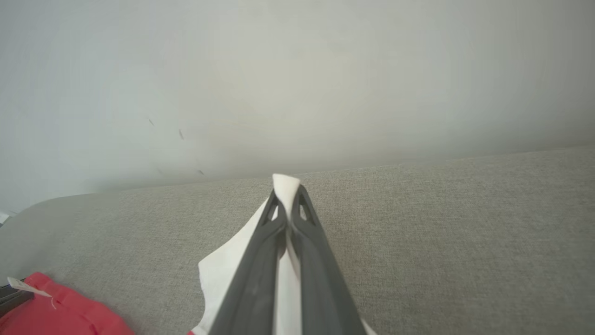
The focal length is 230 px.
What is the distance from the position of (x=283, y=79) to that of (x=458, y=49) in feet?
0.548

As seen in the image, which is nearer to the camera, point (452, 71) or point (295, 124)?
point (452, 71)

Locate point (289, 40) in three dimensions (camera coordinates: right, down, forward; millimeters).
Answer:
(-6, -140, 222)

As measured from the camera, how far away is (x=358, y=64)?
22.3 cm

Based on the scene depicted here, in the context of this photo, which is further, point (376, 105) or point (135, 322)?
point (376, 105)

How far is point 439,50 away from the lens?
199 mm

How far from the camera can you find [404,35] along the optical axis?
0.197 meters

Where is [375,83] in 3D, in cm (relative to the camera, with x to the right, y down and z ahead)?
(8.0, -10.3, 23.2)

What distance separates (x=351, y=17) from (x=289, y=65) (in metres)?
0.073

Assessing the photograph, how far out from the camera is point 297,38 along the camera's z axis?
0.219 meters

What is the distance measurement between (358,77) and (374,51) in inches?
1.08

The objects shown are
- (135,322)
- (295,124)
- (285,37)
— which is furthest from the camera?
(295,124)

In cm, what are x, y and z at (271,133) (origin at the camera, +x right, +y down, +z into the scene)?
(-3.3, -6.9, 30.9)

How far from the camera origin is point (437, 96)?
0.742ft

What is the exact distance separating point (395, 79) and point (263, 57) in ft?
0.447

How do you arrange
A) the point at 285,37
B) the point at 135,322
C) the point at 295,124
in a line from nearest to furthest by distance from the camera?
the point at 135,322 → the point at 285,37 → the point at 295,124

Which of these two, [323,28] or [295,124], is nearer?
[323,28]

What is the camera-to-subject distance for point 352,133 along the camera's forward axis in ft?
0.917

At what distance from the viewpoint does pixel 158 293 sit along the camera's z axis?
0.572 ft

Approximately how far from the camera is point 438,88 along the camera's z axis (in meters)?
0.221

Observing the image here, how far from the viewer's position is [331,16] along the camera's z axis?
0.657 feet

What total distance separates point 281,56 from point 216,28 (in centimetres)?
7.1
